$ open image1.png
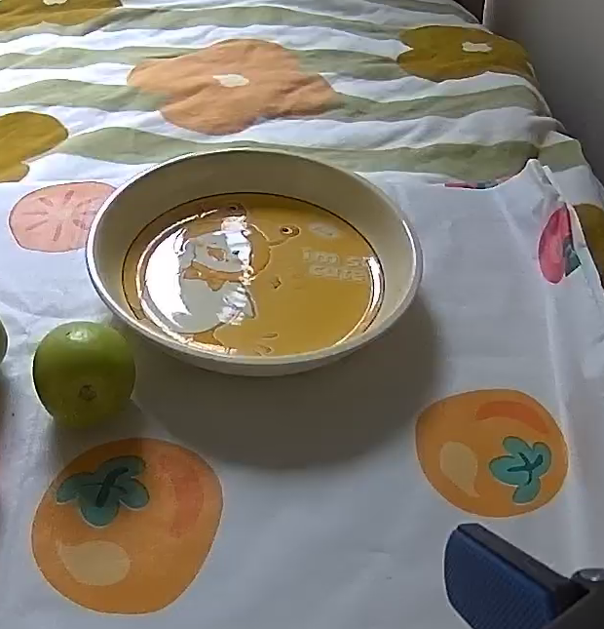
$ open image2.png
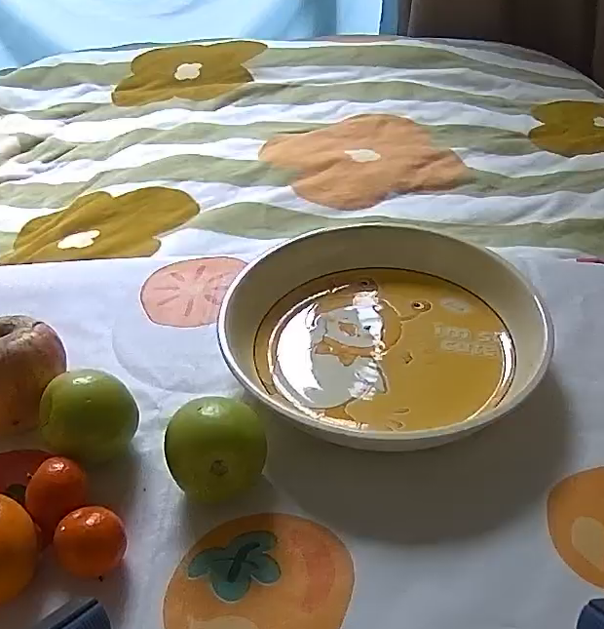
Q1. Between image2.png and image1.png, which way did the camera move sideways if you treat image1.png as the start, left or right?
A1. Left

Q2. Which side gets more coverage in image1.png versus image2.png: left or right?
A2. Right

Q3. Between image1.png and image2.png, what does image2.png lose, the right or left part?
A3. Right

